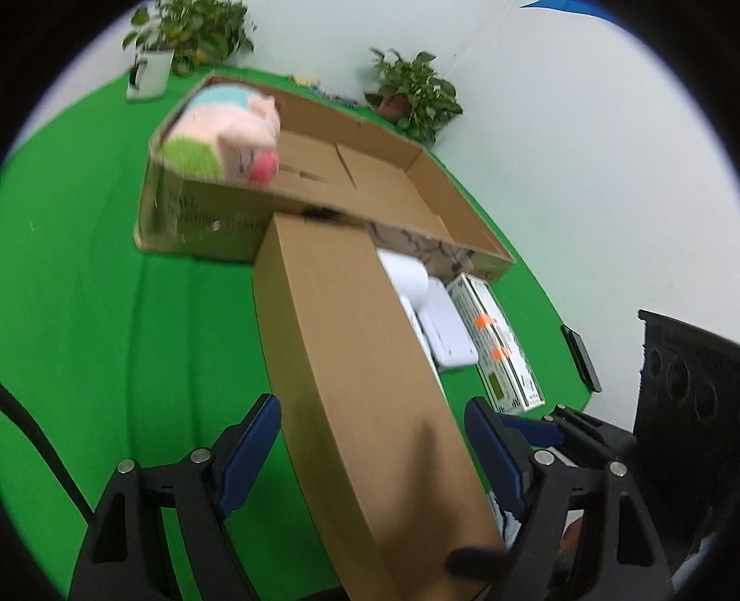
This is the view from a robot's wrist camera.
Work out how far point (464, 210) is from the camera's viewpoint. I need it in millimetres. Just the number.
427
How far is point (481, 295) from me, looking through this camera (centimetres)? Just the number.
31.2
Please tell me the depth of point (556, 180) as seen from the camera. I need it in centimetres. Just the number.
63.2
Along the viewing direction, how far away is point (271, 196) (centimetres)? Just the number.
17.7
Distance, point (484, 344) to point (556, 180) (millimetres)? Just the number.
698
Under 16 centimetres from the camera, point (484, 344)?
no
